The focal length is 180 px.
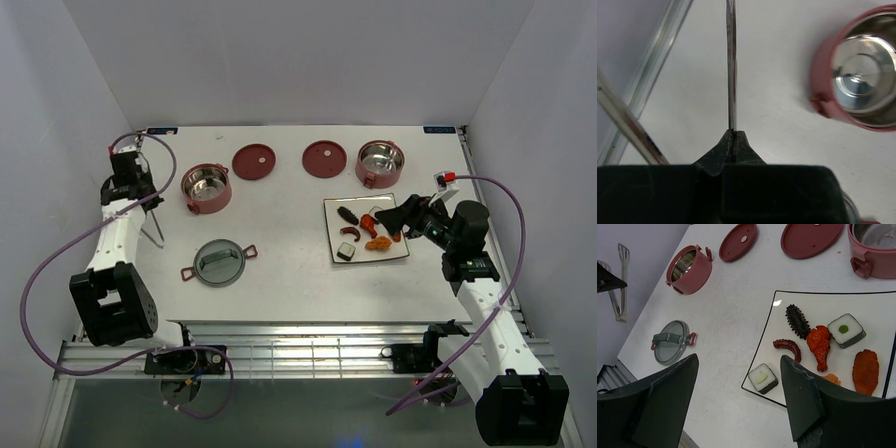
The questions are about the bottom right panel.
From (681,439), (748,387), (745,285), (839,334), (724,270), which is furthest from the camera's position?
(724,270)

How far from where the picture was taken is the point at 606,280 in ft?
1.71

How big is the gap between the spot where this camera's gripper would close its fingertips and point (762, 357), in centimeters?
22.8

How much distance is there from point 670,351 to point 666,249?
1.843 feet

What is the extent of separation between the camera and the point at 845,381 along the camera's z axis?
276mm

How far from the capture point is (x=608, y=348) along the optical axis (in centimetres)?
77.0

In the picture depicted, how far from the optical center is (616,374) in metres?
0.72

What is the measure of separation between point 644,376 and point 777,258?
540 millimetres

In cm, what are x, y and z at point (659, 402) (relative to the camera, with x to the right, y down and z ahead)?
(-4.1, 3.0, 8.5)

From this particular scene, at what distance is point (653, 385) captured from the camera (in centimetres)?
8.4

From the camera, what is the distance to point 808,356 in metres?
0.32

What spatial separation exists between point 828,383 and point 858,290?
29.7cm

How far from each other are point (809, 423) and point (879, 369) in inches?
8.65

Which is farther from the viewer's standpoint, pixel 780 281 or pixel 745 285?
pixel 745 285

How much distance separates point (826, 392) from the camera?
7.6cm

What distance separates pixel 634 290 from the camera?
2.576 feet

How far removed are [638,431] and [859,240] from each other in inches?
16.26

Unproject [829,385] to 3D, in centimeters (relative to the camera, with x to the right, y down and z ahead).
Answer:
(3.9, 2.2, 8.6)

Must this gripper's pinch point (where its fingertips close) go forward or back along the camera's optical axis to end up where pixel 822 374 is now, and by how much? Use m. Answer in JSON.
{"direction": "forward", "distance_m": 0.148}

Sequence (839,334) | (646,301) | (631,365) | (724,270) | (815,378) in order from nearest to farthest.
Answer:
(815,378) < (839,334) < (724,270) < (631,365) < (646,301)

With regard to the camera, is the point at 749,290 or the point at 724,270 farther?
the point at 724,270

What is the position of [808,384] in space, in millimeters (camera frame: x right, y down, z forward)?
(30, 22, 88)

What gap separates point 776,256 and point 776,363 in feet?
0.92

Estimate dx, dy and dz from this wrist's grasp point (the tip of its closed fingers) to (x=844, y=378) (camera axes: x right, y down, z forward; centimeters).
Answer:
(15.6, 4.6, 12.9)

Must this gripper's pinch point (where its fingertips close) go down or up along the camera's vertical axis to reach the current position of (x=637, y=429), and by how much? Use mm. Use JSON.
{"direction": "down", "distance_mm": 18}

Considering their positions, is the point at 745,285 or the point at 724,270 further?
the point at 724,270

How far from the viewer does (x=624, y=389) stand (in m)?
0.08
